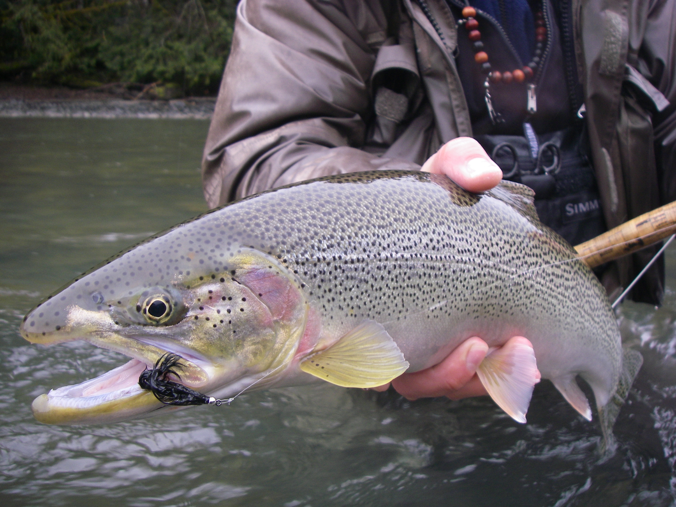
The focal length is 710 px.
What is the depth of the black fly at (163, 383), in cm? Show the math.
Endpoints: (166, 352), (204, 404)
True size: about 3.3 cm
Size in the image = sqrt((204 - 166)^2 + (404 - 352)^2) = 64 px
Depth = focal length * true size / size in the image = 710 * 3.3 / 64 = 36.6 cm
